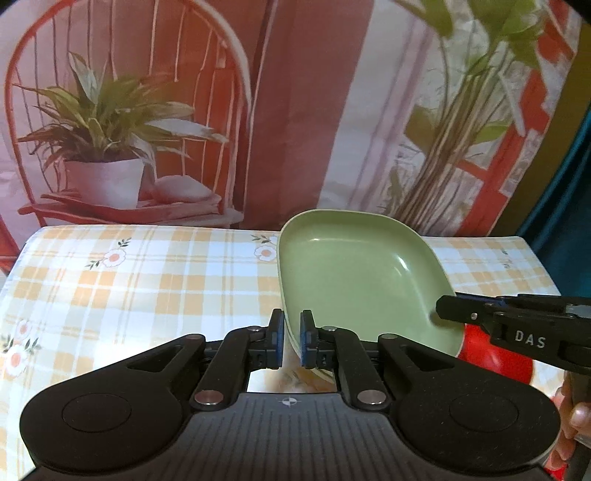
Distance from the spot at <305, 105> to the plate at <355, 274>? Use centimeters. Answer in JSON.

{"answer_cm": 20.2}

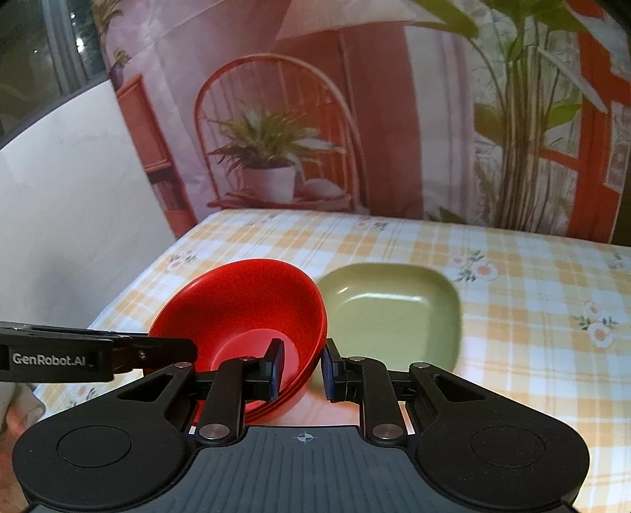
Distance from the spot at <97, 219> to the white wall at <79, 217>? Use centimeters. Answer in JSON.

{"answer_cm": 7.3}

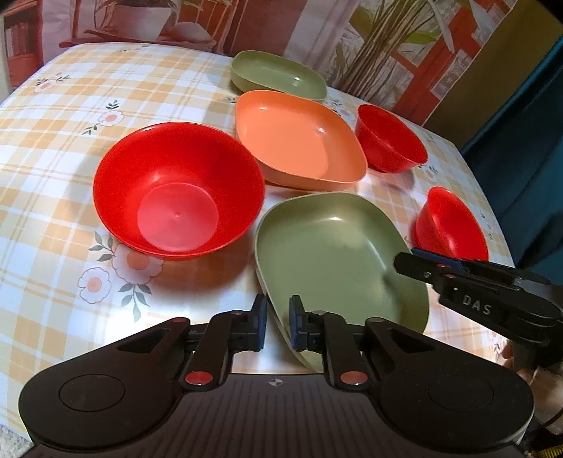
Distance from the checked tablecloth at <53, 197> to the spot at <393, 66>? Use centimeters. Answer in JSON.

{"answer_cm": 59.8}

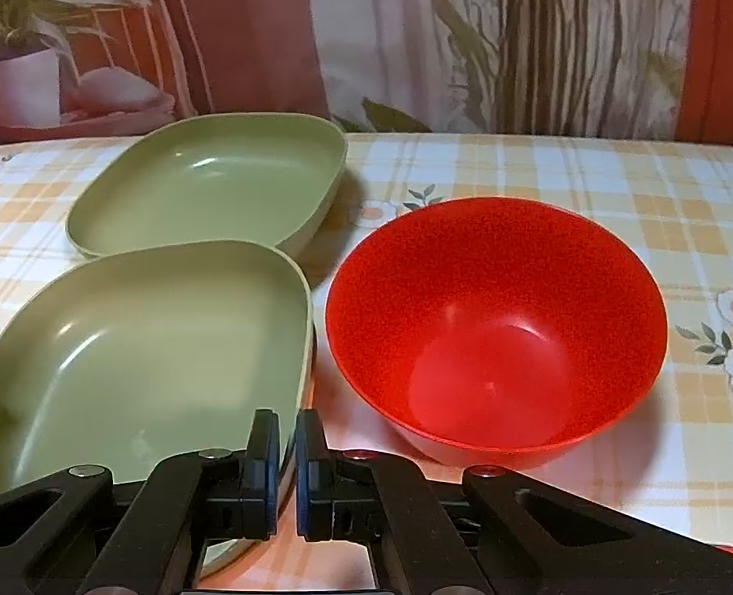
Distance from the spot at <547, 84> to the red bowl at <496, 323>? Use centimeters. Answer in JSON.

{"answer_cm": 26.3}

